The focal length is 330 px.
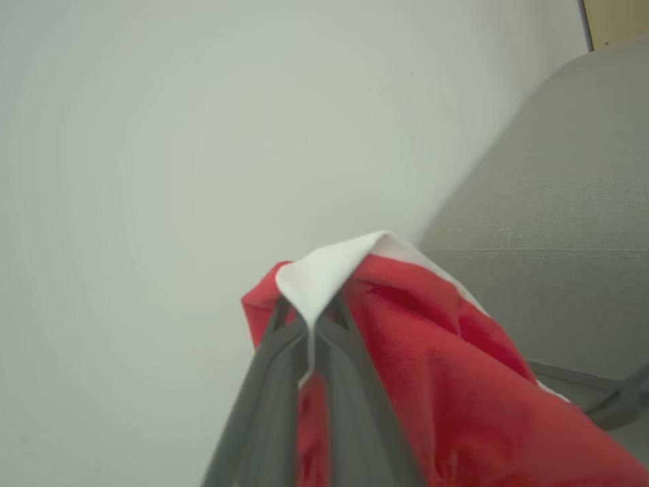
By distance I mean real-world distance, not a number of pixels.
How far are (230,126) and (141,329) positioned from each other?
29.2 centimetres

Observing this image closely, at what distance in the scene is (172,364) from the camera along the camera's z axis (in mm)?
425

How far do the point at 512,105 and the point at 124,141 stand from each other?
0.983m

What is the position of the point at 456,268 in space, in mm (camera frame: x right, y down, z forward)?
(228, 44, 577)

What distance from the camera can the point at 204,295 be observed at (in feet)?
1.470

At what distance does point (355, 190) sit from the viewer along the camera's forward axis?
2.003 feet

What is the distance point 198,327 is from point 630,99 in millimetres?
854

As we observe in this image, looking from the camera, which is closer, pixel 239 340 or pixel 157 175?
pixel 157 175

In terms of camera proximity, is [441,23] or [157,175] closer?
[157,175]

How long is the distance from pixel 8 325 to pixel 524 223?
66.1 cm

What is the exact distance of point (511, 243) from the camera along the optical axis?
1.646 feet

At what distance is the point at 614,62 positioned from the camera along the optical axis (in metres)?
0.817

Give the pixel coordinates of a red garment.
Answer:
(445, 379)

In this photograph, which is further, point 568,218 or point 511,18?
point 511,18

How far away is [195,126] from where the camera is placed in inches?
16.85

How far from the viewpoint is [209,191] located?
445 millimetres

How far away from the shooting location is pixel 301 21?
51.7 centimetres

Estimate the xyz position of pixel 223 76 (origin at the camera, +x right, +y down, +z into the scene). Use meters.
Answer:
(-0.140, -0.231, 0.447)
